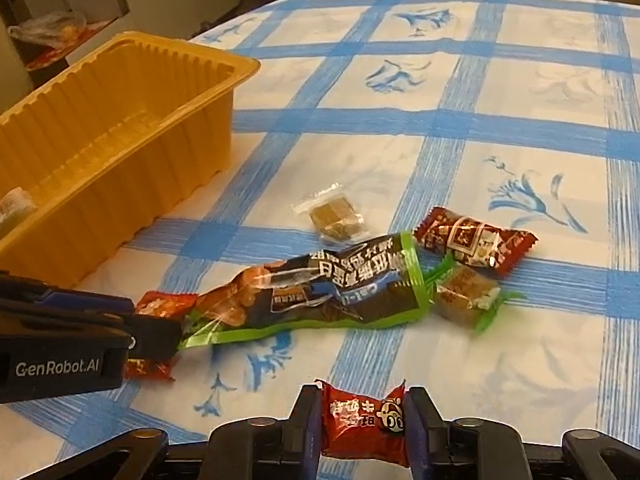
If the dark red wrapped candy @ (474, 238) were nudged slightly to the left from the camera's view, would the dark red wrapped candy @ (474, 238) and the brown cube candy @ (337, 217) end up further apart or closer together?
Answer:
closer together
The brown cube candy @ (337, 217) is not as close as the green-wrapped brown candy @ (467, 297) to which side edge of the photo, right or left?
Answer:
right
Cropping slivers off the image's lower edge, which object is lost sooner, the brown cube candy @ (337, 217) or the green-wrapped brown candy @ (467, 297)?
Answer:
the green-wrapped brown candy
